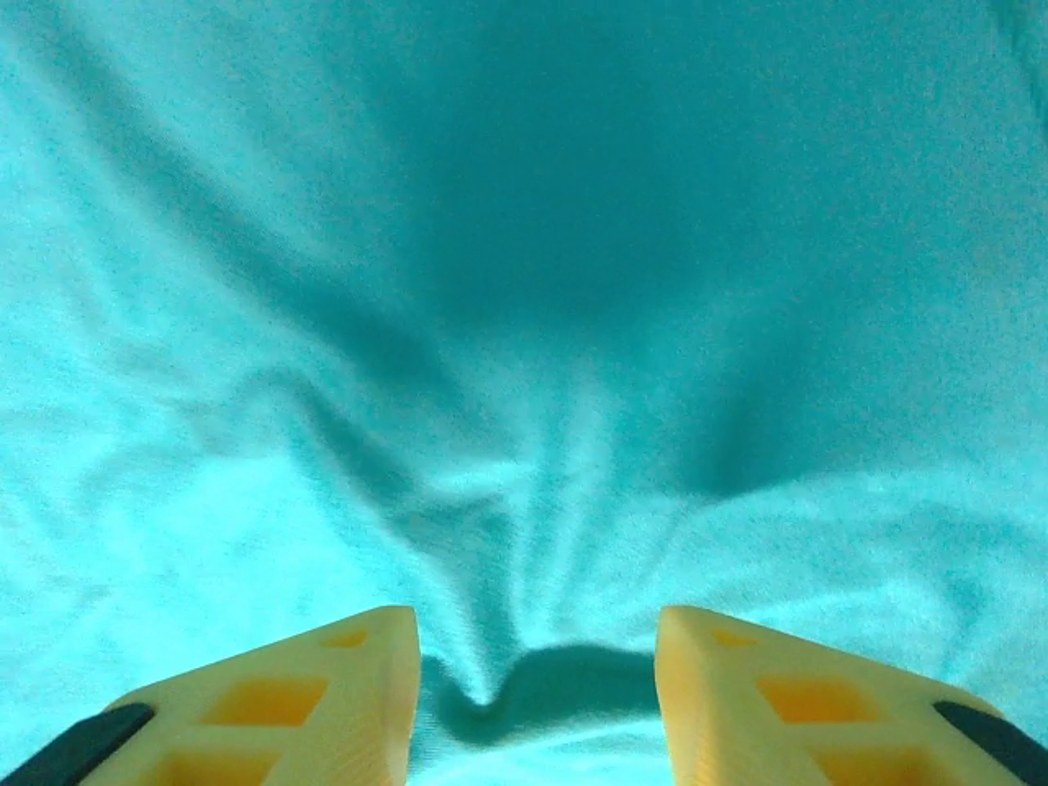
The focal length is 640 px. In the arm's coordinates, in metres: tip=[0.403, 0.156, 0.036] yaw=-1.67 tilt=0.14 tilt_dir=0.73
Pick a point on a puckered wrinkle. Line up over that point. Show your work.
Puckered wrinkle: at (492, 696)
Where the gripper would land: (549, 540)
Error right in the picture ≈ -0.012 m
Error up in the picture ≈ -0.039 m
Picture right, in the arm's axes = (cos(yaw), sin(yaw)) = (cos(-1.67), sin(-1.67)) = (-0.099, -0.995)
Picture up, in the arm's axes = (-sin(yaw), cos(yaw)) = (0.995, -0.099)
Move = error right * picture right + error up * picture up = -0.012 * (-0.099, -0.995) + (-0.039) * (0.995, -0.099) = (-0.038, 0.016) m
Target = tip + move = (0.403, 0.156) + (-0.038, 0.016) = (0.365, 0.172) m
Length of the move = sqrt((-0.038)^2 + 0.016^2) = 0.041 m
Lined up already (within 0.02 m)? 0.041 >= 0.02, so no
